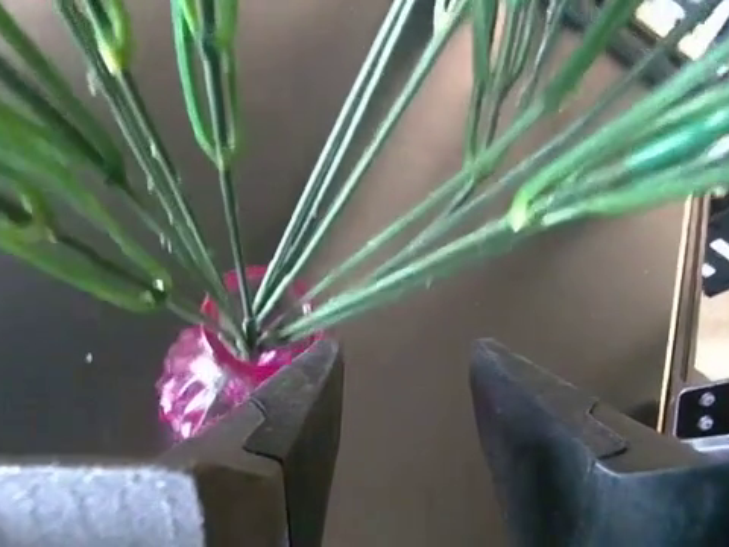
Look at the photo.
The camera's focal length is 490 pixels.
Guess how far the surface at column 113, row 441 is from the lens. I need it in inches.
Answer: 8.4 inches
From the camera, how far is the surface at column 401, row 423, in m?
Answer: 0.267 metres
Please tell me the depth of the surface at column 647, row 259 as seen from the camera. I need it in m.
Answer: 0.415 metres
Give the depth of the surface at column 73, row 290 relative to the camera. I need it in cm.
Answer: 23.7 centimetres
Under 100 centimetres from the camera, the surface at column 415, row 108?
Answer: Yes
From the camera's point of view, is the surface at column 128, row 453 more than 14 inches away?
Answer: No
